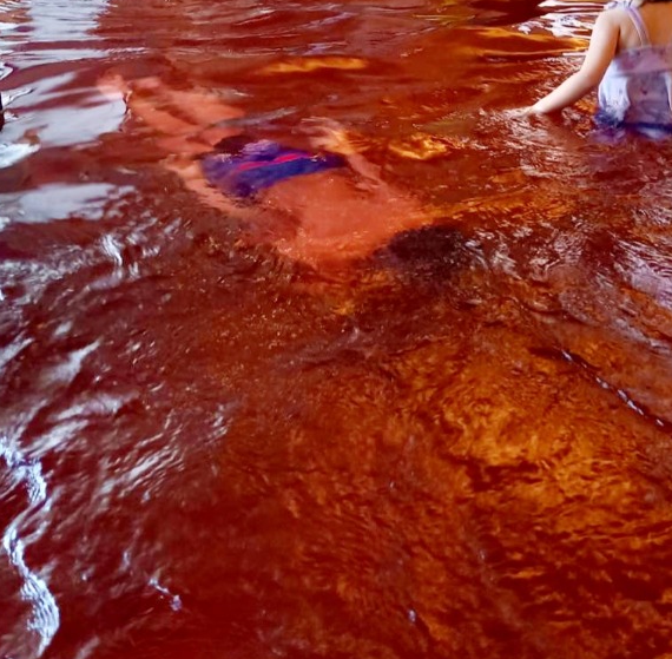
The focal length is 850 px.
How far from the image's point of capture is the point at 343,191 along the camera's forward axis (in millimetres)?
3273

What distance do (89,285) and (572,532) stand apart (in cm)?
162

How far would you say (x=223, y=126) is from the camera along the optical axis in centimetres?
387

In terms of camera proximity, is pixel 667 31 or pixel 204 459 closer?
pixel 204 459

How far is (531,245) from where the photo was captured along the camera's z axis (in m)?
2.90

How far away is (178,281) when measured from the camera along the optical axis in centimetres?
266

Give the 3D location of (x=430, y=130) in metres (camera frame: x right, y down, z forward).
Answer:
(0.44, -0.91, 3.91)

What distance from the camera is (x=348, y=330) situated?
2.44 meters

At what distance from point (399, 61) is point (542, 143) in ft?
4.81

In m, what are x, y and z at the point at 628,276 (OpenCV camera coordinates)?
(0.94, -0.17, 2.72)

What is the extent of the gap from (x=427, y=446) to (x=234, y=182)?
1660 millimetres

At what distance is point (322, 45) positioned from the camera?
5.20 metres

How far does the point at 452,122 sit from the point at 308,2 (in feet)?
9.14

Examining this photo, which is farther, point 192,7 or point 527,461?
point 192,7

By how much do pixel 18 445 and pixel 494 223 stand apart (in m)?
1.80

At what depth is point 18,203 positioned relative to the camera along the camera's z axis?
314 cm

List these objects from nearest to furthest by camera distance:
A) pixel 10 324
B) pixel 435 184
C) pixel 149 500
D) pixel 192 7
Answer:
pixel 149 500 → pixel 10 324 → pixel 435 184 → pixel 192 7

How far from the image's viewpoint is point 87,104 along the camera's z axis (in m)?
4.14

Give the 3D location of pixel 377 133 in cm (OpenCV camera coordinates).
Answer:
(19, -88, 385)

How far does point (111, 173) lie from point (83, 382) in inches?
55.2

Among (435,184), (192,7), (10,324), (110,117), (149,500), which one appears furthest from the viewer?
(192,7)

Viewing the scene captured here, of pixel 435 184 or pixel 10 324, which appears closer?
pixel 10 324

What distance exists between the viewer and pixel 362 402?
216cm
